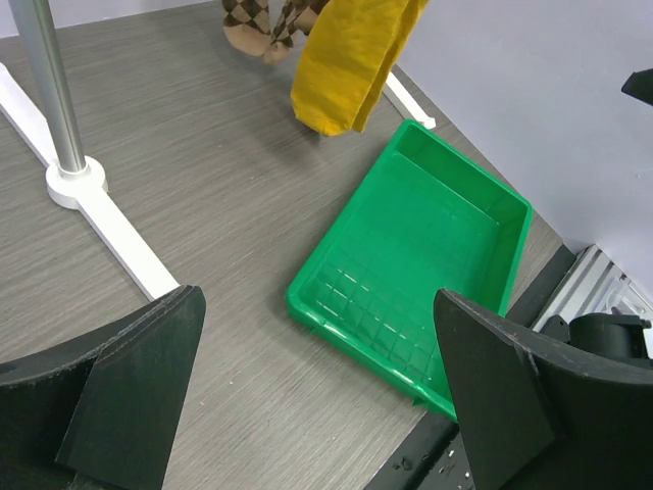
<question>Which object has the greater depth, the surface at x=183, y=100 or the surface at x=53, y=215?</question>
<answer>the surface at x=183, y=100</answer>
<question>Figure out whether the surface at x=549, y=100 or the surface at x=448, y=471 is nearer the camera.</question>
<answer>the surface at x=448, y=471</answer>
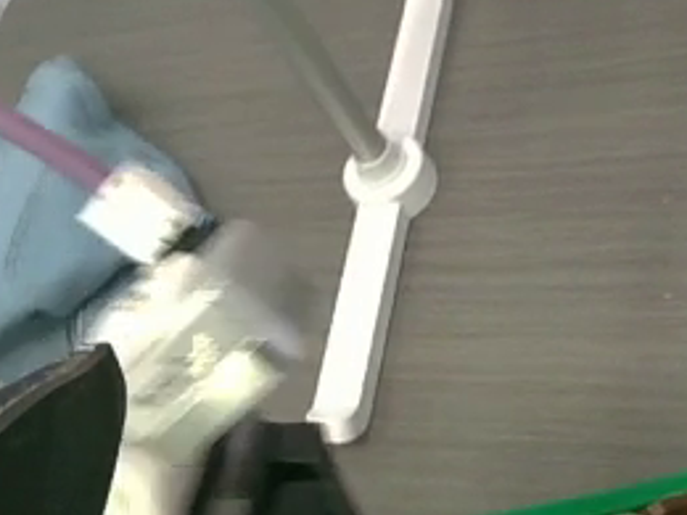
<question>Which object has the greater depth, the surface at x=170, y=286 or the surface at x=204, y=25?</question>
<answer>the surface at x=204, y=25</answer>
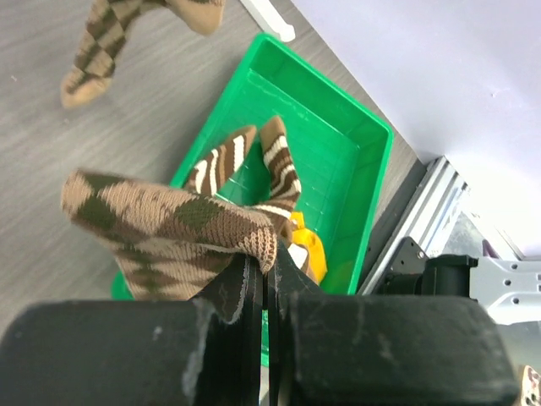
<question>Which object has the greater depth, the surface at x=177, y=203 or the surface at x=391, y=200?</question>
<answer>the surface at x=391, y=200</answer>
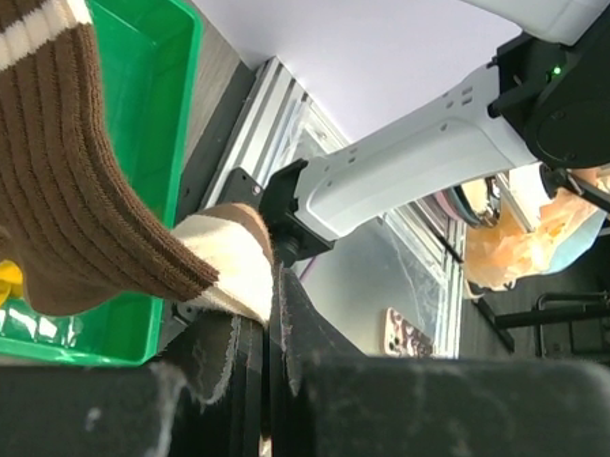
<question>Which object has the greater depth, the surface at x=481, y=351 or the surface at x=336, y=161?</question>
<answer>the surface at x=481, y=351</answer>
